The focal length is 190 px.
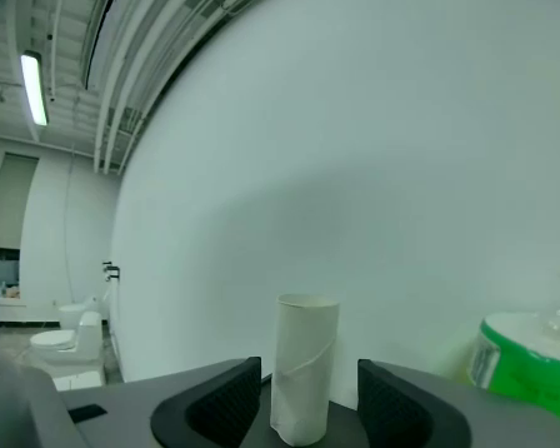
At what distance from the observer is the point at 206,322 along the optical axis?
26.2 centimetres

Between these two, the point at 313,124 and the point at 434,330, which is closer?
the point at 434,330

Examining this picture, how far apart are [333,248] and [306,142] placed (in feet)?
0.39

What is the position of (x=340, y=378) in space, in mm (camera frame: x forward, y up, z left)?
(120, -129, -48)

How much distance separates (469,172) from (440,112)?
58 millimetres

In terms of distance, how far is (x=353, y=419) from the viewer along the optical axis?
0.09 meters

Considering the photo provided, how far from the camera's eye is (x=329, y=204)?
0.537 feet

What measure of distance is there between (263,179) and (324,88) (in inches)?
5.07

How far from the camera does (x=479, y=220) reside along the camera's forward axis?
0.09 metres

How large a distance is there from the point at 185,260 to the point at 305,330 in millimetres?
310

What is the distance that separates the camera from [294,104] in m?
0.23

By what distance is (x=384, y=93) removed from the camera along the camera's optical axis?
150 millimetres

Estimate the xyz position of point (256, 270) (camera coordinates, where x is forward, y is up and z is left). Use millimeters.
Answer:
(206, -52, 27)

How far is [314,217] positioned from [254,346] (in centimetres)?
15.9

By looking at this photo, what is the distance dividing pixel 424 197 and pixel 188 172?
418 mm

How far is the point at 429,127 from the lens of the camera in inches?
4.67

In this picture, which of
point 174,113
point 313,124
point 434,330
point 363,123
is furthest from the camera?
point 174,113

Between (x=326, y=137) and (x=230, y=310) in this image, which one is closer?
(x=326, y=137)

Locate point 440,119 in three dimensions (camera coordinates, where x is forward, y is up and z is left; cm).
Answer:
(11.3, 9.0, -12.1)

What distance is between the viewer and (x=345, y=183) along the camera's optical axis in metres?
0.16

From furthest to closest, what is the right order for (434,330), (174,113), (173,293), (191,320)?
(174,113) → (173,293) → (191,320) → (434,330)

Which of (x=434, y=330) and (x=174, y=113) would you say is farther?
(x=174, y=113)

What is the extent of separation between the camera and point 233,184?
270mm
